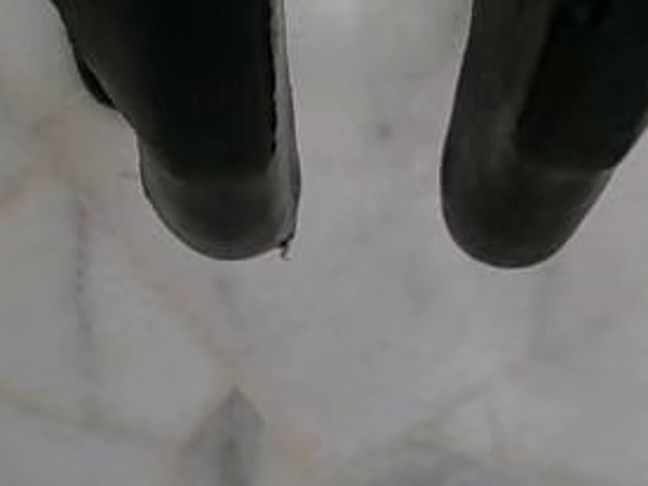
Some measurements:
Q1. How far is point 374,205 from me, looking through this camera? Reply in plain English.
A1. Point 374,205 sits 65.1 centimeters from the camera.

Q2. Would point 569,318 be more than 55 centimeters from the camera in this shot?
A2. Yes.

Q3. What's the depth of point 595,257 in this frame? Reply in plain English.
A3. Point 595,257 appears at a camera distance of 68.9 centimeters.

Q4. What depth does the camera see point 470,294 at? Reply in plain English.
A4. The camera is separated from point 470,294 by 66.9 centimeters.

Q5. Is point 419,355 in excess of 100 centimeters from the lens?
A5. No.

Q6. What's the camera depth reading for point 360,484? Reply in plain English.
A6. From where the picture was taken, point 360,484 is about 65.3 centimeters away.

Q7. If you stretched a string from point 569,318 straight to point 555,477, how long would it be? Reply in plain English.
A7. From point 569,318 to point 555,477 it is 12.0 centimeters.

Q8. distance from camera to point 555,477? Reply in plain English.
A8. Looking through the camera, point 555,477 is about 68.6 centimeters away.

